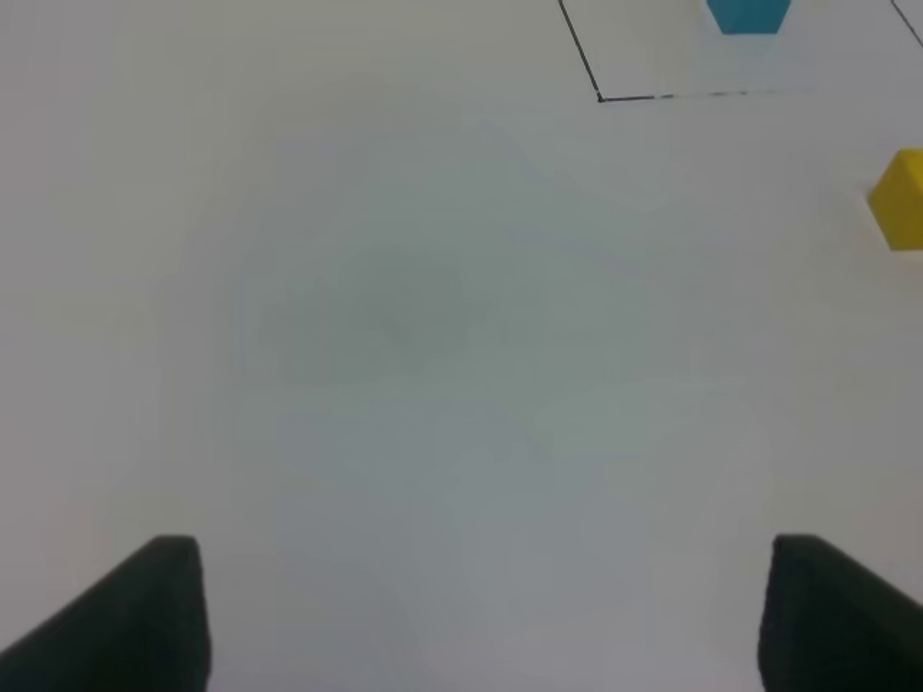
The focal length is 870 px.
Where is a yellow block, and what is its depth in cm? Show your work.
Pixel: (896, 202)
Opposite edges: (895, 157), (895, 248)
Size in the image = 248 - 157 = 91 px
Actual size ≈ 4.8 cm
Depth = focal length * actual size / size in the image = 870 * 4.8 / 91 = 45.9 cm
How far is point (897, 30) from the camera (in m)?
0.587
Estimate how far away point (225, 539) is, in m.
0.356
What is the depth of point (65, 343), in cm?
40.2
